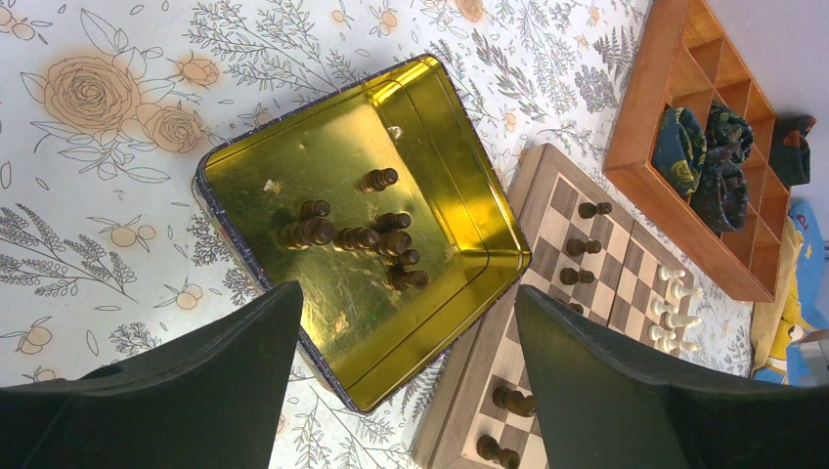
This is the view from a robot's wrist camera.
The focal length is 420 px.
Measured along the approach axis, the fingertips are short of the floral cloth seen at (x=139, y=78) by 13.6 cm.
The gold tray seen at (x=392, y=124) lies to the gripper's left.
For the fingers to line up with the small dark brown wooden chessman seen at (x=589, y=209), the hand should shift 16.0 cm right.
The fingertips would come level with the small dark brown wooden chessman seen at (x=589, y=209) after a forward move of 18.6 cm.
Centering the tool tip on the board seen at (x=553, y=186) calls for a sideways translation of 12.4 cm right.
